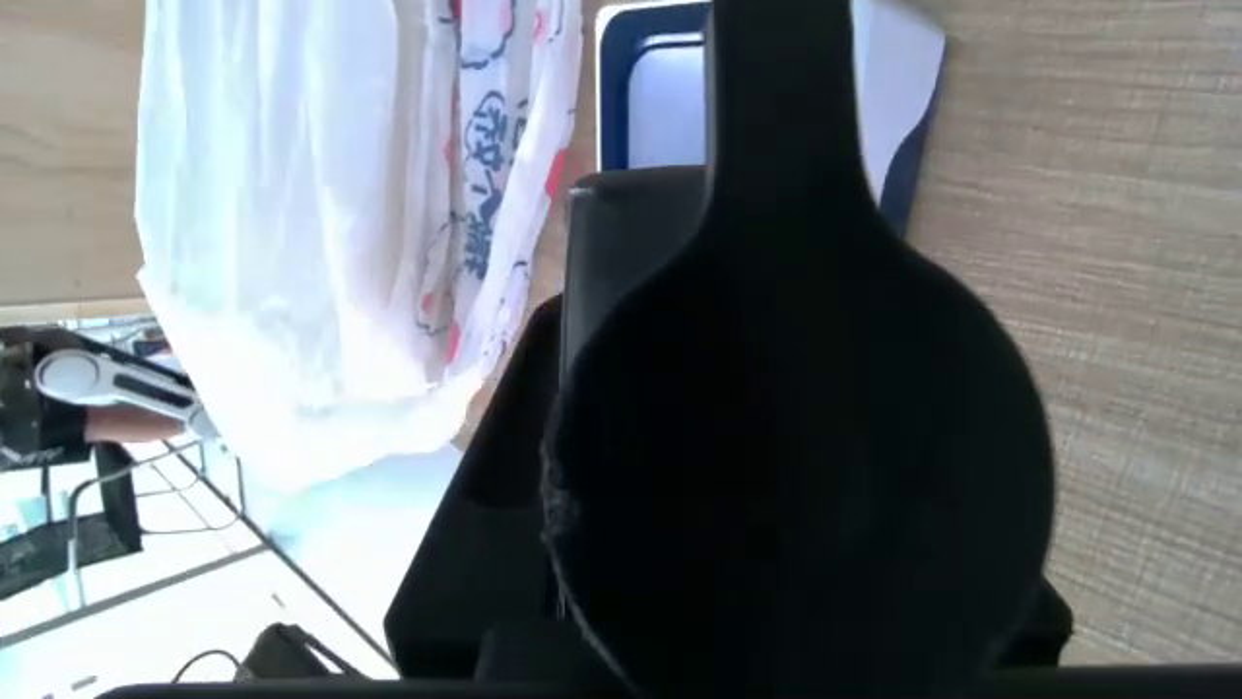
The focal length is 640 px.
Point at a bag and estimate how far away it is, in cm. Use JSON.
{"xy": [356, 125], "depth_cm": 36.5}
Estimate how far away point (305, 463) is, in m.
0.322
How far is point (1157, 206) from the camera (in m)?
0.178
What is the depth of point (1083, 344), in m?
0.193
